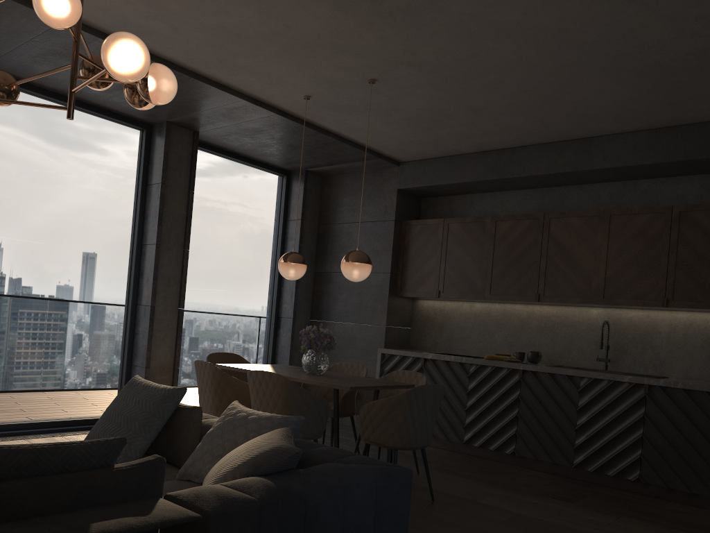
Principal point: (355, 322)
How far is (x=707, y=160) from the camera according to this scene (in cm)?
498

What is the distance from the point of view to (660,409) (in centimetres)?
494

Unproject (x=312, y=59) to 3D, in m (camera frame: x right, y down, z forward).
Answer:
(-0.31, -1.89, 4.39)

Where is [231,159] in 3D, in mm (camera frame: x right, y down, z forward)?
(-1399, -1846, 6924)

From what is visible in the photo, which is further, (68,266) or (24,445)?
(68,266)

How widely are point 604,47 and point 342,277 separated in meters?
4.09

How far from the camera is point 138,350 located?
19.8 feet

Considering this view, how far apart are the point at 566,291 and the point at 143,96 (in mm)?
4177

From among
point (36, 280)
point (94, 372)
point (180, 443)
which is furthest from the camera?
point (94, 372)

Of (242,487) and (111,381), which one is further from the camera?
(111,381)

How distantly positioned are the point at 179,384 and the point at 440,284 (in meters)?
3.02

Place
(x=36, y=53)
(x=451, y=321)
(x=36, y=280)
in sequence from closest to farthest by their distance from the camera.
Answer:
(x=36, y=53) < (x=36, y=280) < (x=451, y=321)

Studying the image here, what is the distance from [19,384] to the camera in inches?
210

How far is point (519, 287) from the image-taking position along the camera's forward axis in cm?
604

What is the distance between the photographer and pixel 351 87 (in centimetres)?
485

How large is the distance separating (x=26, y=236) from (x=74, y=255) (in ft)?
1.46

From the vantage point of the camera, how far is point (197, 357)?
22.1 ft

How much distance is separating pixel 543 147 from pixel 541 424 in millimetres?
2599

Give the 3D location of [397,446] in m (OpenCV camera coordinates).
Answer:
(0.28, 0.82, 4.04)

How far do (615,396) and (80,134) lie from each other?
5.29 m

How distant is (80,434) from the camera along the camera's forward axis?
18.1ft

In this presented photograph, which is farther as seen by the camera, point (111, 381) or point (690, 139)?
point (111, 381)

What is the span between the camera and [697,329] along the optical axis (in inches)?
209
